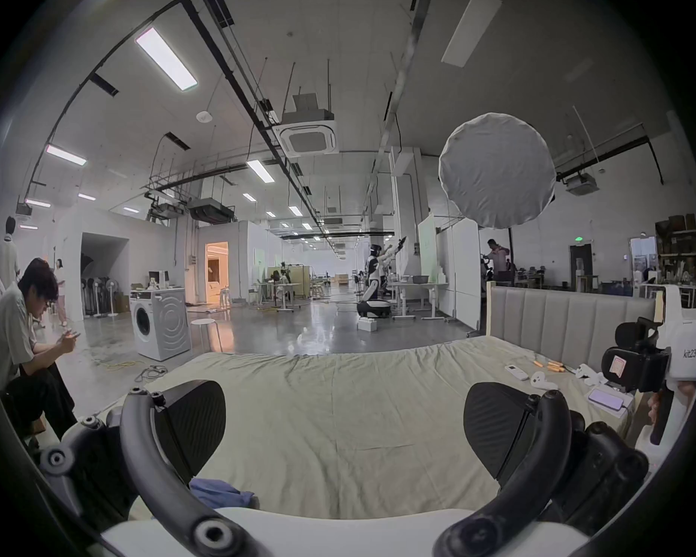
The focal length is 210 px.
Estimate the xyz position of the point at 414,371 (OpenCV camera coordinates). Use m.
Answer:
(0.318, 0.442, 0.920)

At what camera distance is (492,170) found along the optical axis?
1.065 m

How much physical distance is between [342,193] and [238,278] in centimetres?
514.7

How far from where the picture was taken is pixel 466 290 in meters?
3.136

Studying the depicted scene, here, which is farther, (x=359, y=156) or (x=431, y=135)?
(x=359, y=156)

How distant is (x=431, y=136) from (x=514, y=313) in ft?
21.303

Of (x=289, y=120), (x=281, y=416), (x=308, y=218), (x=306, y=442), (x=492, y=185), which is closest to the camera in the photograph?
(x=306, y=442)

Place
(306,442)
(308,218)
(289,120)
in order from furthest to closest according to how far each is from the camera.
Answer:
(308,218) > (289,120) > (306,442)

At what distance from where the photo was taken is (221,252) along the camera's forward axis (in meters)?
6.949

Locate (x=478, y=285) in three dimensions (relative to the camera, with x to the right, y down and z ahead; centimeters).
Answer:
(187.8, 9.7, 270.9)

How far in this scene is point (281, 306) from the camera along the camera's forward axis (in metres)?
6.007

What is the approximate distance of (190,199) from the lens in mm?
5764

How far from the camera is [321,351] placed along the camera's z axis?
2654 millimetres

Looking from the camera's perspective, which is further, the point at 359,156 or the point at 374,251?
the point at 359,156

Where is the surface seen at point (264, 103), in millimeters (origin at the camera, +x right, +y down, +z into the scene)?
(-2019, -4258, 3787)

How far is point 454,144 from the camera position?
3.558 feet

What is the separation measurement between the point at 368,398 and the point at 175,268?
822.7 centimetres

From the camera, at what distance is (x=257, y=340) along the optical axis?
3.106 metres

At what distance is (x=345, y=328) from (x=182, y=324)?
2659 mm

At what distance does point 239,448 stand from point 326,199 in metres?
8.795

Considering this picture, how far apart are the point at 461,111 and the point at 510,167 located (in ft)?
16.794

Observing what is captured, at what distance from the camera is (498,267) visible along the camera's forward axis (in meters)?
4.004

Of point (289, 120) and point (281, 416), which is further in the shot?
point (289, 120)
